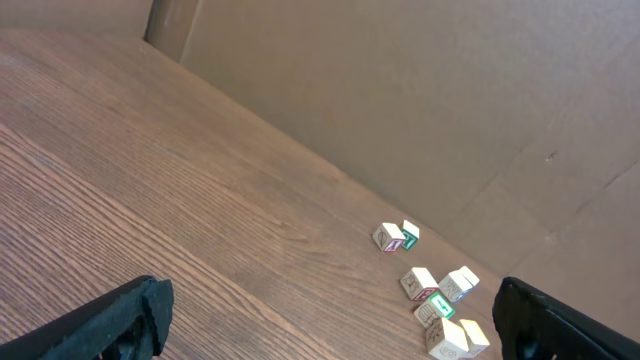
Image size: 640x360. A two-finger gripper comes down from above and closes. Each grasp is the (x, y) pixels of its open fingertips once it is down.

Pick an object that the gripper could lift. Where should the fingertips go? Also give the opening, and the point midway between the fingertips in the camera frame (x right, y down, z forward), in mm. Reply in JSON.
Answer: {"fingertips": [[369, 227], [402, 255]], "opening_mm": 62, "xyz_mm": [98, 91, 489]}

